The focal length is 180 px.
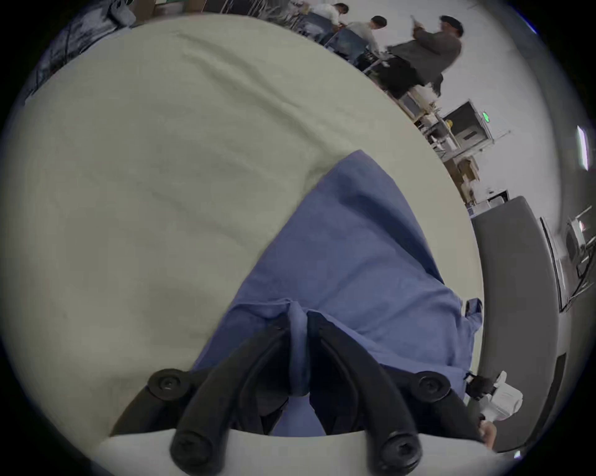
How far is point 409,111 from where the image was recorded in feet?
5.296

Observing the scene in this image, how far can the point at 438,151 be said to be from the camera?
2.862 metres

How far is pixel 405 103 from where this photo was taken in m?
1.566

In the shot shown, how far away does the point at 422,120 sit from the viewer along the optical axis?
2121 mm
